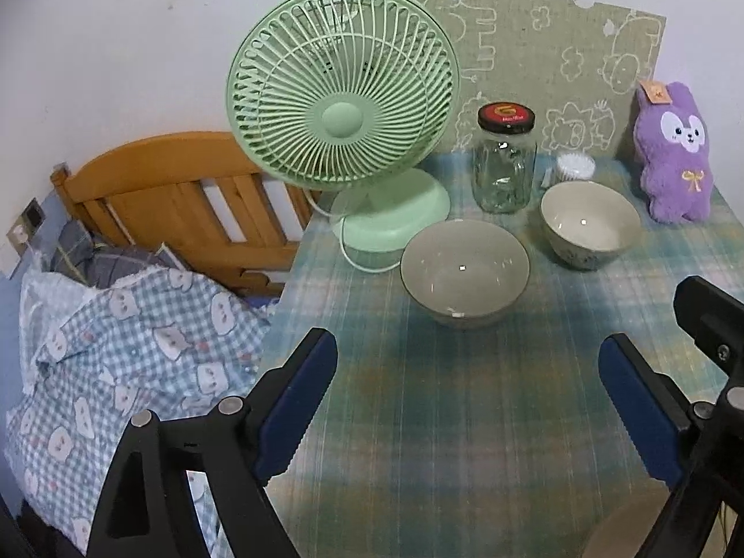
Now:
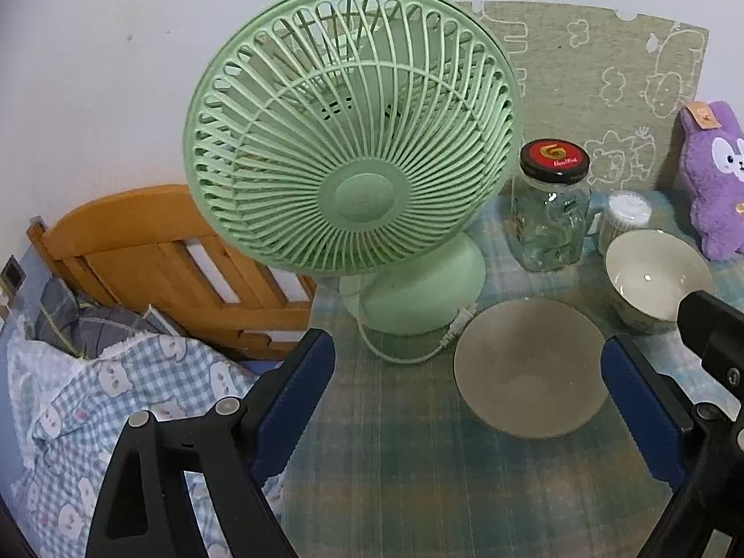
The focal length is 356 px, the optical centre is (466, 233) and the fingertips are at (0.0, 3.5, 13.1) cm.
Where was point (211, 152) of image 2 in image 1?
[246, 87]
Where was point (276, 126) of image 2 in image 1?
[289, 70]
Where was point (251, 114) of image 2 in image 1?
[275, 62]
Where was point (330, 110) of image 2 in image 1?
[324, 62]
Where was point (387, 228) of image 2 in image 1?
[357, 145]
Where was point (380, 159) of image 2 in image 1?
[355, 95]
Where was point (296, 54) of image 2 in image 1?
[305, 27]
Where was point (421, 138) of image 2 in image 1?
[384, 85]
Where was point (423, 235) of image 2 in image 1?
[385, 155]
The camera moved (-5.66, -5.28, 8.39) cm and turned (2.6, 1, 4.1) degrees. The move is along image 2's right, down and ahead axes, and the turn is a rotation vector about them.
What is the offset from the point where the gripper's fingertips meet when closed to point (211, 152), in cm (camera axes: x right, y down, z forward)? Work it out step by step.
Same point in image 1: (246, 87)
Lens distortion: too large to triangulate
Depth ≈ 15.6 cm
Right of the camera ≈ -14.1 cm
Down from the camera ≈ -4.4 cm
From the fingertips = (right, down, depth) - fingertips = (-14.1, -4.4, 15.6) - (0.0, 3.5, 13.1) = (-14.1, -7.9, 2.5) cm
Between the fingers? no
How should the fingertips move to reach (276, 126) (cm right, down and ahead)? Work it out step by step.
Same point in image 1: (289, 70)
Lens distortion: too large to triangulate
Depth ≈ 14.5 cm
Right of the camera ≈ -9.0 cm
Down from the camera ≈ -5.0 cm
From the fingertips = (right, down, depth) - fingertips = (-9.0, -5.0, 14.5) - (0.0, 3.5, 13.1) = (-9.0, -8.5, 1.4) cm
Between the fingers? no
